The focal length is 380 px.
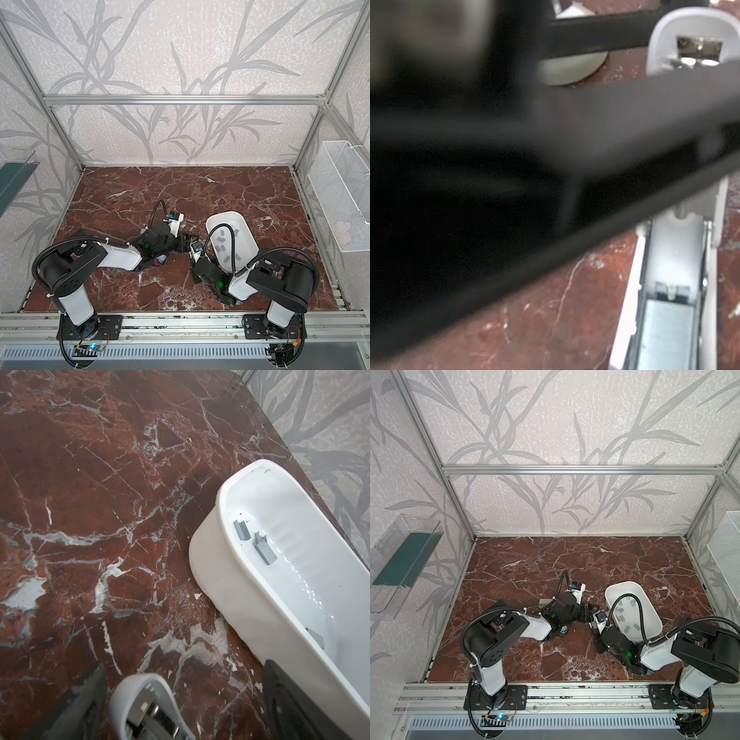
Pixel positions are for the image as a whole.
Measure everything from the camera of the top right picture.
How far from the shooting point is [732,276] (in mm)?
105

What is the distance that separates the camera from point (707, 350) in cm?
8.8

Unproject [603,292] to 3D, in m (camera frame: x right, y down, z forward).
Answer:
(0.015, 0.030, 0.114)

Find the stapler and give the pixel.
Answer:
(679, 250)

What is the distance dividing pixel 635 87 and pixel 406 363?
111 mm

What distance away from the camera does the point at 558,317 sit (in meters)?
0.115

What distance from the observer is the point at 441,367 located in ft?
0.389

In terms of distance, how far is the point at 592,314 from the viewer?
4.42 inches

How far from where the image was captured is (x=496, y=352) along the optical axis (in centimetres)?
11.6

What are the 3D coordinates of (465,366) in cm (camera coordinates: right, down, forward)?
(-2.2, 4.6, 11.6)

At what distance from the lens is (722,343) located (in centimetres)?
9.8

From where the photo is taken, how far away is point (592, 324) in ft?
0.364

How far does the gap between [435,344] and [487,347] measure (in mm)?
15
